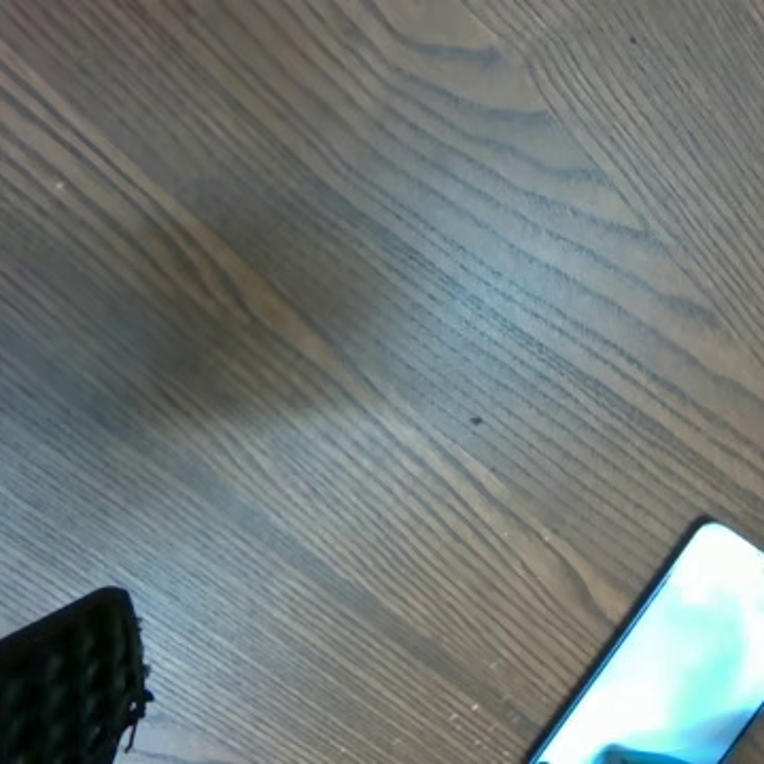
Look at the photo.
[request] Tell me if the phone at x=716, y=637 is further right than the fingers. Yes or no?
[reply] yes
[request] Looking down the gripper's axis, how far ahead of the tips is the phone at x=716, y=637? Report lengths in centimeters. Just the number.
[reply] 18.2
